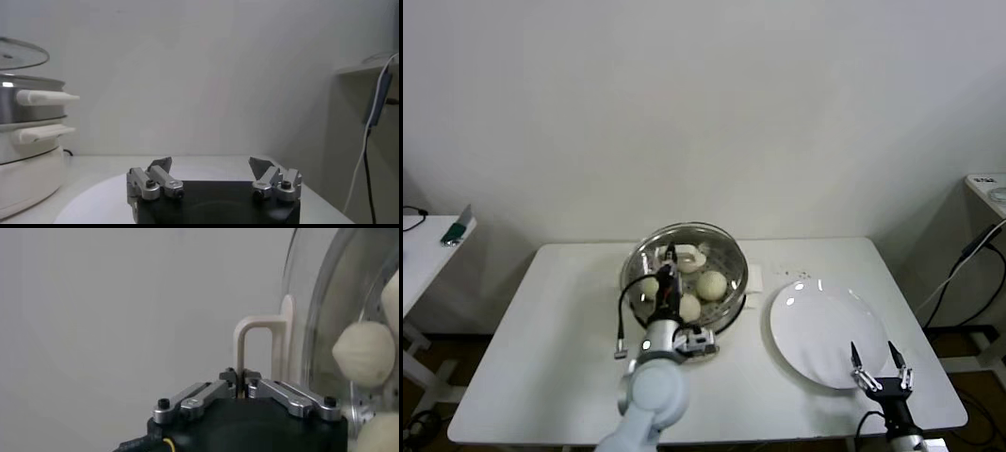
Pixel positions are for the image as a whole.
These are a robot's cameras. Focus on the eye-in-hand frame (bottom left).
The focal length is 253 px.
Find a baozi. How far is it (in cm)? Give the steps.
Pixel: (365, 354)
Endpoints: (349, 379), (384, 325)
Apparent size = sqrt((384 - 349)**2 + (379 - 325)**2) = 64 px
Real size ~ 7.2 cm
Distance from the camera = focal length * real size / apparent size = 253 * 7.2 / 64 = 28.5 cm
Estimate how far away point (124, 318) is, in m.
0.56
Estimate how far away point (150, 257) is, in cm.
53.8
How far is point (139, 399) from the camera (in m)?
0.56
